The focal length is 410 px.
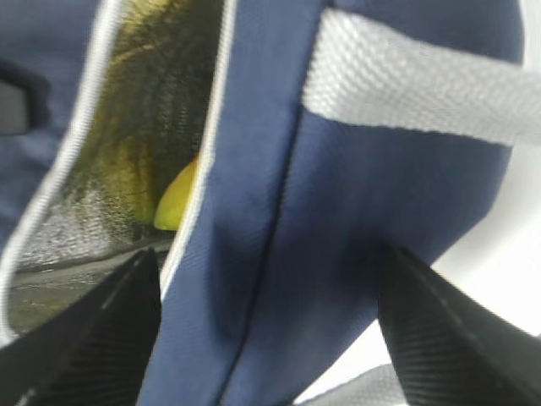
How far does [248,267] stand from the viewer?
0.339 ft

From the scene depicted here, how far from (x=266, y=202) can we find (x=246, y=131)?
17 millimetres

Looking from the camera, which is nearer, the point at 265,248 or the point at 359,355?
the point at 265,248

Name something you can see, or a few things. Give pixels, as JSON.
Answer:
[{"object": "banana", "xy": [178, 204]}]

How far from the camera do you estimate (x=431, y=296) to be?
0.292ft

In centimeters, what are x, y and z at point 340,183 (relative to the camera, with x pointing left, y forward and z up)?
(-1.6, 9.8, 0.1)

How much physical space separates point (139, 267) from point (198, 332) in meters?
0.029

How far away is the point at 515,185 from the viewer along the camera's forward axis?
0.213m

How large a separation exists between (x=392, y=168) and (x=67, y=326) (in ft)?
0.265

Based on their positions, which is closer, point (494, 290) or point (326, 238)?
point (326, 238)

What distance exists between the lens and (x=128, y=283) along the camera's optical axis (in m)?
0.095

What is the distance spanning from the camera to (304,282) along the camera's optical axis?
109 mm

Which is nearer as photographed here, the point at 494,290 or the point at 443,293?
the point at 443,293

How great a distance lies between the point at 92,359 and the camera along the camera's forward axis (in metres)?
0.077

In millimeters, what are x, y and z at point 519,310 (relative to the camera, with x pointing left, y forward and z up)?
(-122, 207, -61)

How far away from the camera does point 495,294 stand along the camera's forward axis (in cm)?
21.6

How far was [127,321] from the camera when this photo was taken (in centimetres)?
9.5

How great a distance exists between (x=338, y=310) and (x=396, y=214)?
0.033m
